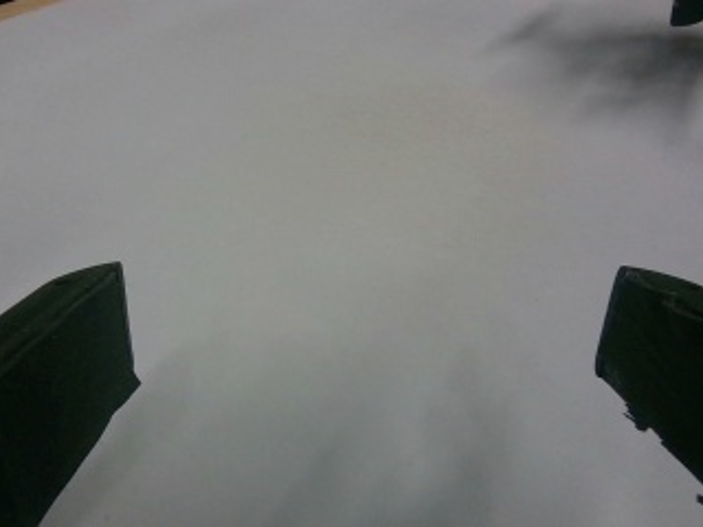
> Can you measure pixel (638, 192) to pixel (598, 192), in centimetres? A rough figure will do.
Around 2 centimetres.
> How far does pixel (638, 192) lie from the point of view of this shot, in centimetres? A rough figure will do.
25 centimetres, roughly.
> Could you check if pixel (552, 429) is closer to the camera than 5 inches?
No.
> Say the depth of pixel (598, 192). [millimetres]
Roughly 244 millimetres.
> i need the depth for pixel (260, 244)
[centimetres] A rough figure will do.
About 20 centimetres.
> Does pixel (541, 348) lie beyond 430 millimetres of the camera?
No.
